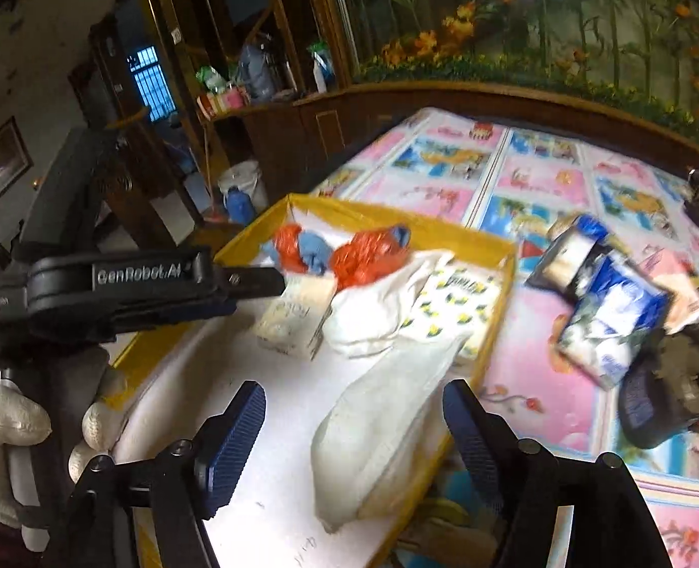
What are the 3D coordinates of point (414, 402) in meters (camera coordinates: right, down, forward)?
(0.032, 0.058, 0.142)

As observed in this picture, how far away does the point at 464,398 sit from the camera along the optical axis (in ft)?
0.31

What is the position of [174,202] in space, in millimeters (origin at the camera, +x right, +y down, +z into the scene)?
(-1812, -874, 2805)

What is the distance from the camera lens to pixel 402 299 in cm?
21.1

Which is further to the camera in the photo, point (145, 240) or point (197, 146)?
point (197, 146)

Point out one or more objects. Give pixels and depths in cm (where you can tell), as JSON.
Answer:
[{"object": "white cloth", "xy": [379, 422], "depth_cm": 13.8}, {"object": "dark motor", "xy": [673, 382]}]

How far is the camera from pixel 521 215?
0.30 meters

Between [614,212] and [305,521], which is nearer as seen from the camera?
[305,521]

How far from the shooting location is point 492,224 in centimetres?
29.7

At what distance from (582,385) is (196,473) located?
0.22 m

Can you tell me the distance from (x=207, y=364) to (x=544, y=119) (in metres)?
1.30

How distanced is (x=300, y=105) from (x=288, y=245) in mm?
1327

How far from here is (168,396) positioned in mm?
215

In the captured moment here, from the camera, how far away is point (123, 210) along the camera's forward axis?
30.26 inches

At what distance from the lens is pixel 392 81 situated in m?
1.17

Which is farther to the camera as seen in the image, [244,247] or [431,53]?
[431,53]

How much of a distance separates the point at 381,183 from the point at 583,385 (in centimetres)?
32.7

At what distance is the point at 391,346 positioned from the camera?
0.20 meters
